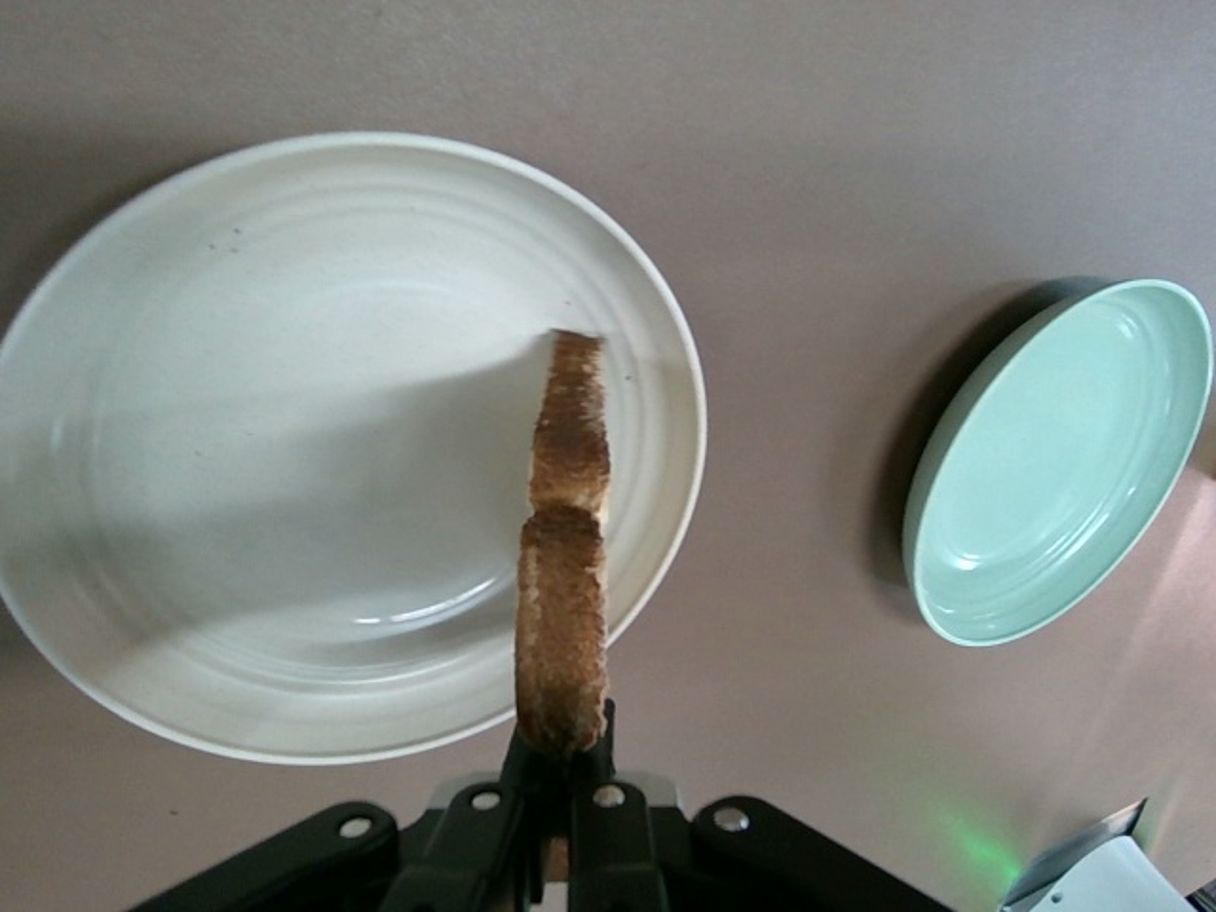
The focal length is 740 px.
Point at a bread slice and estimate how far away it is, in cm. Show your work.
Position in the image: (565, 588)
Opposite edges: (522, 544), (604, 545)
Size in the image = √((604 - 522)² + (545 - 544)²) = 82 px
Real size ≈ 1.6 cm
Depth = focal length × real size / size in the image = 740 × 1.6 / 82 = 14.4 cm
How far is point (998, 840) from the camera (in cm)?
60.0
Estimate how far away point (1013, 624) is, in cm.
40.5
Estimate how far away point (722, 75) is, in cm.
22.8
